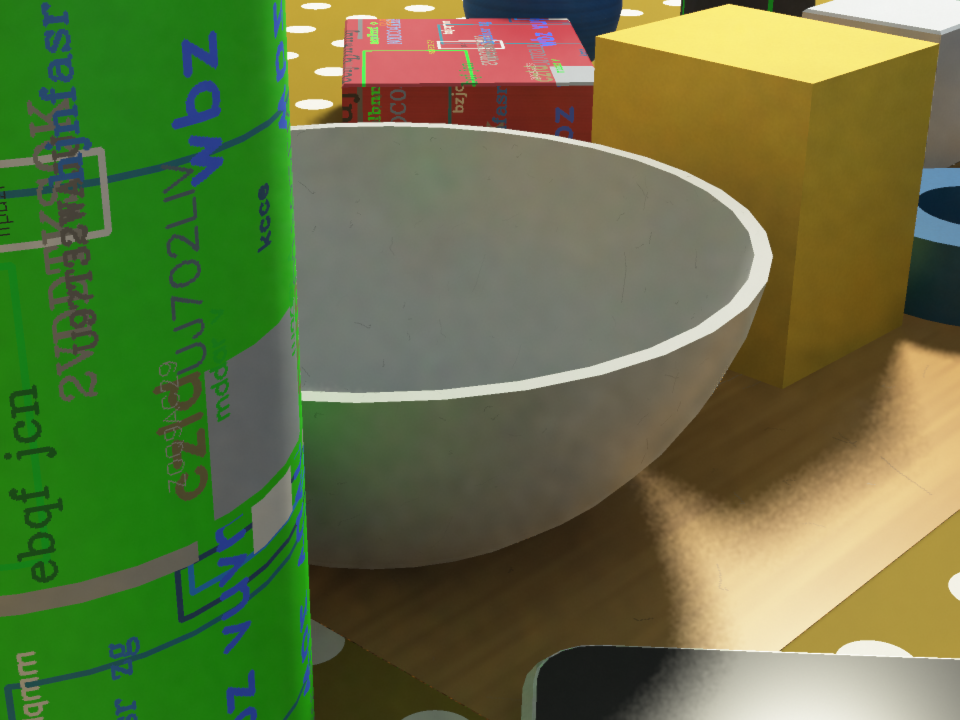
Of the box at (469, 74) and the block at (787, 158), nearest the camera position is the block.
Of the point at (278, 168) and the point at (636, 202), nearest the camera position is the point at (278, 168).
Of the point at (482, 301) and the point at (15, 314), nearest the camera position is the point at (15, 314).
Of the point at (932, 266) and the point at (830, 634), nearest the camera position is the point at (830, 634).
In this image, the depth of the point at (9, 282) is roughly 5.4 in.
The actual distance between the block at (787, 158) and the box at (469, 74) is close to 6.4 in.
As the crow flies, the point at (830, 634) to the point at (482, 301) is 4.3 in.
